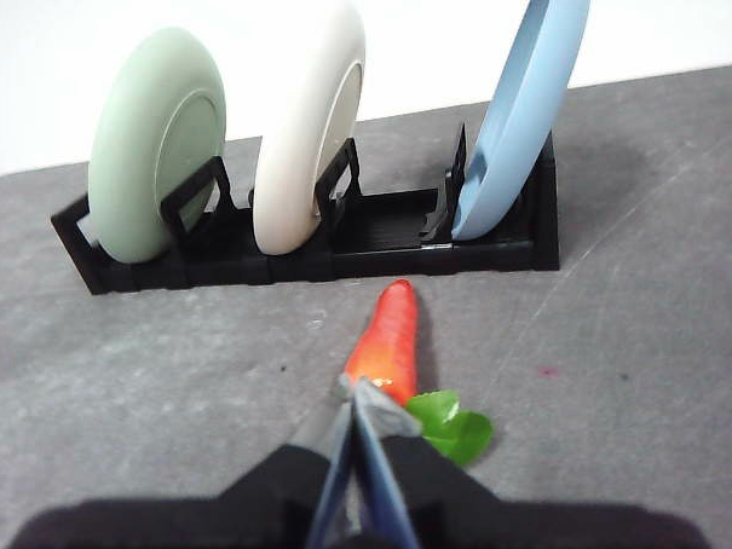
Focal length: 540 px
Which way must you shift to be aligned with the carrot at (388,346): left or right?
Answer: right
How much more must the gripper move forward for its fingers to be level with the carrot at (388,346)? I need it in centimetres. Just the number.
Answer: 14.7
